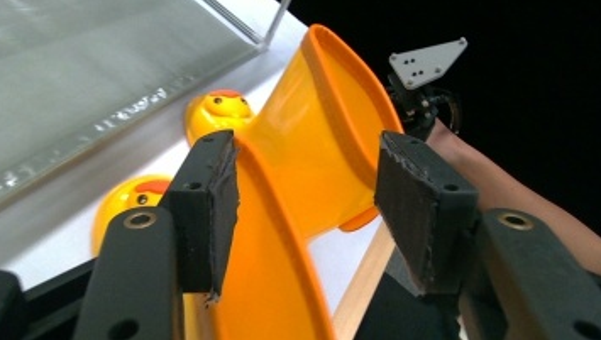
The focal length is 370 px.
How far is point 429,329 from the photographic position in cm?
46.3

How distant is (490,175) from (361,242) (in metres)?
0.198

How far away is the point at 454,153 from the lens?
46.6cm

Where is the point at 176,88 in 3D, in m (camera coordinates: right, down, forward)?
(-0.143, -0.094, 0.417)

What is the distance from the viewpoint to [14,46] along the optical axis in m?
0.352

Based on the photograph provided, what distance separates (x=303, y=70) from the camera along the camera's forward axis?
0.254 meters

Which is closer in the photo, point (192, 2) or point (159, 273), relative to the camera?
point (159, 273)

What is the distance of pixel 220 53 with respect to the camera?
1.585 feet

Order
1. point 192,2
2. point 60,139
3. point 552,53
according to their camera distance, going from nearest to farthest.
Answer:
point 60,139 < point 192,2 < point 552,53

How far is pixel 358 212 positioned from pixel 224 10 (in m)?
0.420

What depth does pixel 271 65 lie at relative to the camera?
0.521 m

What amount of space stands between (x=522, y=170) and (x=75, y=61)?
59.09 inches

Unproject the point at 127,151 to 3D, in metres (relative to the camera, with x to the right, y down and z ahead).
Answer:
(-0.168, -0.018, 0.349)

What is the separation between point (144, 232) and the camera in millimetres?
69

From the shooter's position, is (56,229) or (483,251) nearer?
(483,251)

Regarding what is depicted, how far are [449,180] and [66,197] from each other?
31.8cm

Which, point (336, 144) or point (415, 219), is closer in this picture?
point (415, 219)

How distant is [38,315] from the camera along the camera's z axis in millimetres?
63

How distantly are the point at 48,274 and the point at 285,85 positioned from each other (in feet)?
0.741

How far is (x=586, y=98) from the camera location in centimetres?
116.5

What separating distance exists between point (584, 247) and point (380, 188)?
50.5 centimetres

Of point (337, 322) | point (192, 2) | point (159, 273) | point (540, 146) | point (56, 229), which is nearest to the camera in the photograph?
point (159, 273)

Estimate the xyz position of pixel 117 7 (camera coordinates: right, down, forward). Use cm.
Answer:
(-23.0, -20.4, 44.7)
